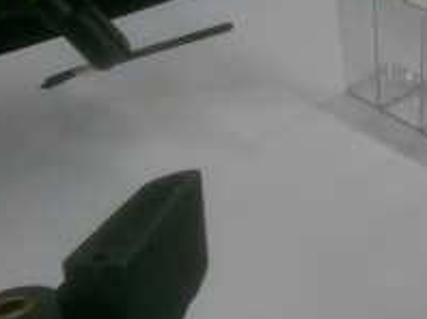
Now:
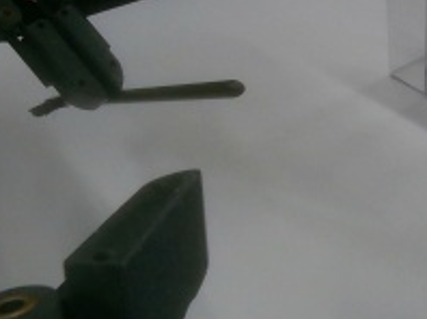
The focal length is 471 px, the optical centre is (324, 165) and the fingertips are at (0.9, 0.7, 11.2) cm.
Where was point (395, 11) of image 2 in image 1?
[347, 31]
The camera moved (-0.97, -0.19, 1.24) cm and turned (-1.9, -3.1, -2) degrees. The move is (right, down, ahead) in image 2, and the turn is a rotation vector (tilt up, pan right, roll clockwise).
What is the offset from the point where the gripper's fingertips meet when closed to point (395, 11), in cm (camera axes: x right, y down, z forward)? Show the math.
Match in image 1: (347, 31)
Lens distortion: small
With the camera's turn undone = (347, 31) rotated by (1.9, 3.1, 2) degrees = (378, 15)
Disparity in x = 378 - 395 = -17 px
Pixels from centre = 378 - 324 = 54 px
Depth = (focal length * move right - pixels from centre * move ahead) / disparity = (471 * (-0.97) - 54 * 1.24) / (-17) = (-456.87 - 66.96) / (-17) = -523.83 / (-17) = 30.8 cm
Right of the camera = (x - centre x) * depth / focal length = (395 - 324) * 30.8 / 471 = 4.6 cm
Down from the camera = (y - centre y) * depth / focal length = (11 - 165) * 30.8 / 471 = -10.1 cm
From the fingertips = (right, down, depth) - fingertips = (4.6, -10.1, 30.8) - (0.9, 0.7, 11.2) = (3.7, -10.8, 19.6) cm
Between the fingers? no
